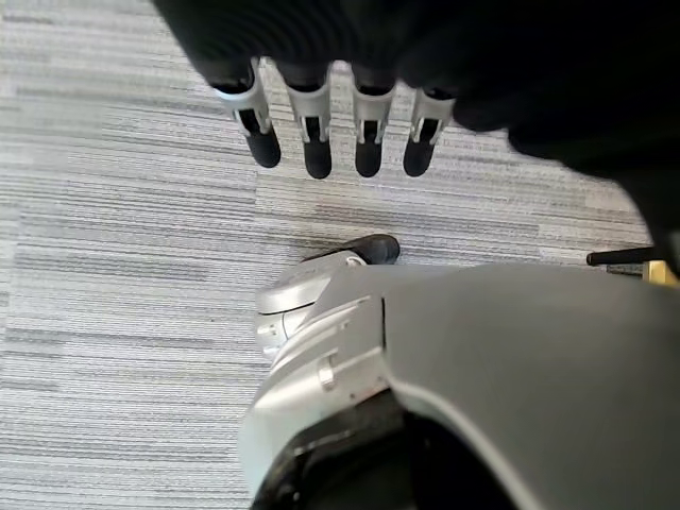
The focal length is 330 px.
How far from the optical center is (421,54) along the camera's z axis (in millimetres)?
63

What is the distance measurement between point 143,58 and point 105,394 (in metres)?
0.575

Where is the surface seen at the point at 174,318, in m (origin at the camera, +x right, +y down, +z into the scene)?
(-0.295, 0.076, 0.570)

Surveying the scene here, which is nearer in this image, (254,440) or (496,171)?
(254,440)

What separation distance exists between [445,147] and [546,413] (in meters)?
0.654

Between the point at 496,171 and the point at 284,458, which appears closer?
the point at 284,458

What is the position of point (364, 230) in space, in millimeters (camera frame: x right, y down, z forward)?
(33, -82, 615)

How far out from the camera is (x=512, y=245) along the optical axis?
25.67 inches

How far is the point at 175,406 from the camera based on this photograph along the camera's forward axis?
56.7cm

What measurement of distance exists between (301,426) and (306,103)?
4.46 inches

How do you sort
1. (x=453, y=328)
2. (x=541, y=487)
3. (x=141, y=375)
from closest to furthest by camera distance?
(x=541, y=487)
(x=453, y=328)
(x=141, y=375)

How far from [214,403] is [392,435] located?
0.577 meters

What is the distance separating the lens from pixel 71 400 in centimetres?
54.9

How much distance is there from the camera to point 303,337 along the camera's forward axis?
0.464 ft

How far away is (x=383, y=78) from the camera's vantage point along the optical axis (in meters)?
0.108

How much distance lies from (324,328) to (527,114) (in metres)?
0.098

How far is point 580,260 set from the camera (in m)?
0.669

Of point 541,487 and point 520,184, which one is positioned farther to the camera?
point 520,184

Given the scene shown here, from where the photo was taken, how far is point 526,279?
120 mm

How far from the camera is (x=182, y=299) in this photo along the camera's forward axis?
0.572 metres

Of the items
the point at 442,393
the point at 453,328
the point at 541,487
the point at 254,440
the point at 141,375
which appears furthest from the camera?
the point at 141,375

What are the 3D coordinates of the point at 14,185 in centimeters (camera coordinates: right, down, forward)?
(-54.7, -14.6, 54.4)

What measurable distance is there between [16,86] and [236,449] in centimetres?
71.5
